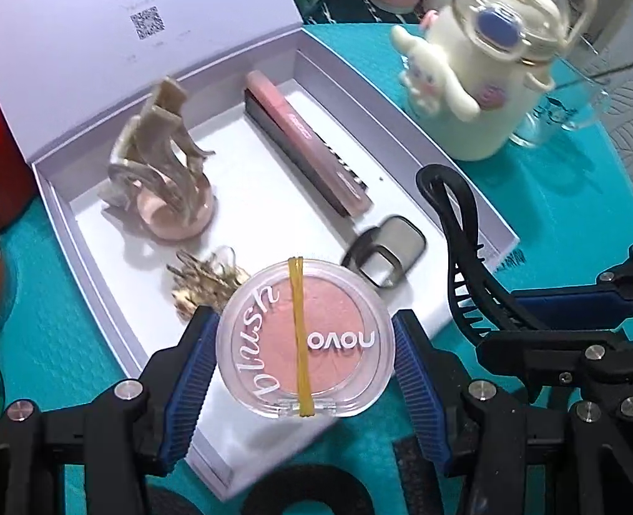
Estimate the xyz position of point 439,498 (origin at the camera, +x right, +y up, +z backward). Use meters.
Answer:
(0.081, -0.161, -0.209)

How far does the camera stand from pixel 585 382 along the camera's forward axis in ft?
0.308

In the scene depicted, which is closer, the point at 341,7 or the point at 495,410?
the point at 495,410

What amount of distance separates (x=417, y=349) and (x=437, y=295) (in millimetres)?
166

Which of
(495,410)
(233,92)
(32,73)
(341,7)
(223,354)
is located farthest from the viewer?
(341,7)

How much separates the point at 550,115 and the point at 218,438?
13.77 inches

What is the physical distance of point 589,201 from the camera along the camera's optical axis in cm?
31.5

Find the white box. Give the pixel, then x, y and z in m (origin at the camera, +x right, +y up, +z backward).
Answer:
(503,230), at (0.118, 0.014, -0.222)

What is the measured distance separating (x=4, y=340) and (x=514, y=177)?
0.432 m

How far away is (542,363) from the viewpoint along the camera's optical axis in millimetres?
110

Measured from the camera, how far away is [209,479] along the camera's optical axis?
151 mm

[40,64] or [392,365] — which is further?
[40,64]

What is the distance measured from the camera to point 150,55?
0.205 meters

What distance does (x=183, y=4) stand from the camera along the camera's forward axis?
0.204 m

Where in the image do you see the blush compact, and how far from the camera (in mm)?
[340,314], 119 mm

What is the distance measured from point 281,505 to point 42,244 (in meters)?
0.240

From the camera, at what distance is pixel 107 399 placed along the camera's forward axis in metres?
0.073

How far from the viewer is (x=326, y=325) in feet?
0.384

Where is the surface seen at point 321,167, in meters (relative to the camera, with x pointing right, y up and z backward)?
(0.004, 0.057, -0.237)
